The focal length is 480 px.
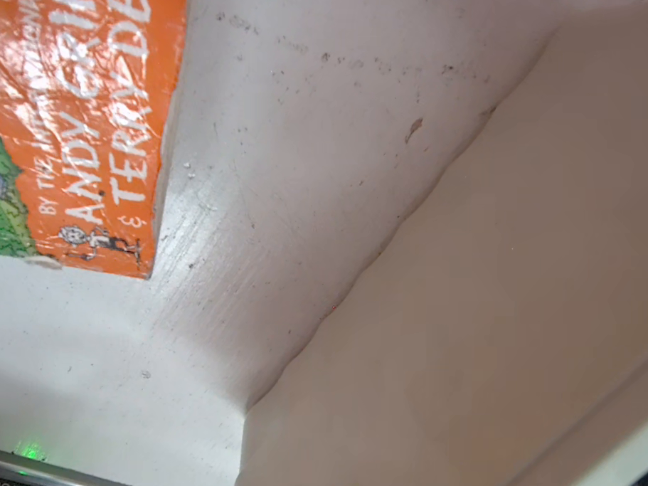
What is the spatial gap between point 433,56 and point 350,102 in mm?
36

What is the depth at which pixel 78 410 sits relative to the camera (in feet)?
0.75

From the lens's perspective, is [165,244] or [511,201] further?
[165,244]

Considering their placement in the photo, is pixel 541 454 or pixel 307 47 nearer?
pixel 541 454

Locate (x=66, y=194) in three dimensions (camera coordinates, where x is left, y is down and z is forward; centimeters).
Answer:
(7.3, -1.2, 13.6)

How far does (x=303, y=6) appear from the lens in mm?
178

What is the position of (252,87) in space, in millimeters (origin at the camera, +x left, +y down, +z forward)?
(27, -54, 185)

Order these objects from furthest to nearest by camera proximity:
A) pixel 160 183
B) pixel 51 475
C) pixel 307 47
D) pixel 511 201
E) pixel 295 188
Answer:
1. pixel 51 475
2. pixel 295 188
3. pixel 307 47
4. pixel 511 201
5. pixel 160 183

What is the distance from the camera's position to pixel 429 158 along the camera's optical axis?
0.21 metres

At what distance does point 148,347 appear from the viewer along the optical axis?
0.731ft

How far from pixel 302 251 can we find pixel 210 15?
95 millimetres

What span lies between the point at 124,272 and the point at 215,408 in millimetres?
121

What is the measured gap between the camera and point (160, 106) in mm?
128

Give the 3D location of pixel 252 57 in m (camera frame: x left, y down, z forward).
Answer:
(0.026, -0.063, 0.180)

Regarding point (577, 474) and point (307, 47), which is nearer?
point (577, 474)

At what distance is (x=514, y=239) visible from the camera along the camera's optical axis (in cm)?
15.0

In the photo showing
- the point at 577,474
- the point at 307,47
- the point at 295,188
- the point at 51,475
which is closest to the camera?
the point at 577,474

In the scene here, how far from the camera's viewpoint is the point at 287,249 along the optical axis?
0.713ft

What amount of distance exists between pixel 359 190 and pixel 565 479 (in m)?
0.14

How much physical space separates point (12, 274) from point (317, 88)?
0.14 meters

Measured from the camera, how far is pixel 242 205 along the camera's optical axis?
0.669 feet

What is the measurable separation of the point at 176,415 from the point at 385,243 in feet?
0.45

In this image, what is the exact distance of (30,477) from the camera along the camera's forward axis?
237mm
